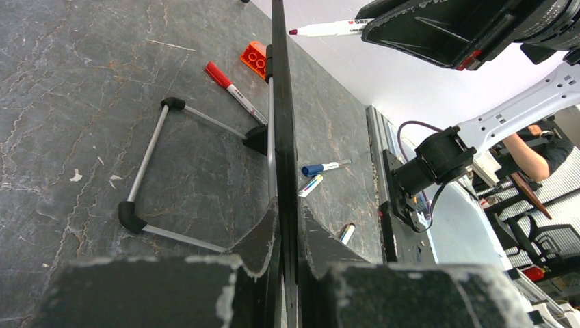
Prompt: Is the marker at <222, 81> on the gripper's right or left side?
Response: left

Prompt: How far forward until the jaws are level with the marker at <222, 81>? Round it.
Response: 25 cm

